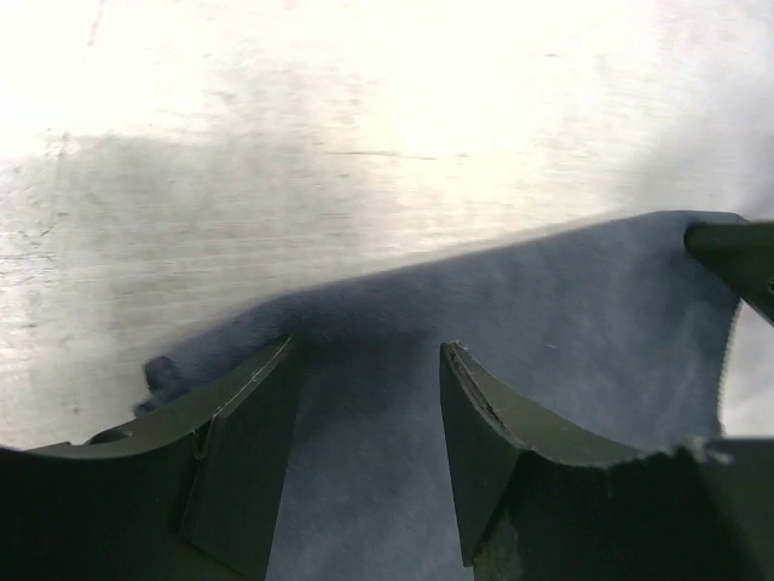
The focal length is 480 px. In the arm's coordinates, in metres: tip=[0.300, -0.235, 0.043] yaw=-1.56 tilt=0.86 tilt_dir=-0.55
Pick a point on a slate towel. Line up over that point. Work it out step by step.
Slate towel: at (598, 320)
Spot straight below the gripper: (342, 336)
Error right in the picture ~ 0.131 m
Error up in the picture ~ -0.008 m (as if seen from straight overhead; perspective puts the point's pixel above the landing spot)
Picture right, in the arm's axes = (cos(yaw), sin(yaw)) = (cos(-1.56), sin(-1.56)) = (0.011, -1.000)
Picture up, in the arm's axes = (-sin(yaw), cos(yaw)) = (1.000, 0.011)
Move = error right * picture right + error up * picture up = 0.131 * (0.011, -1.000) + (-0.008) * (1.000, 0.011) = (-0.007, -0.131) m
Target = tip + move = (0.300, -0.235) + (-0.007, -0.131) = (0.293, -0.366) m
Distance to move = sqrt((-0.007)**2 + (-0.131)**2) = 0.131 m
Lined up already (within 0.02 m)? 0.131 >= 0.02, so no
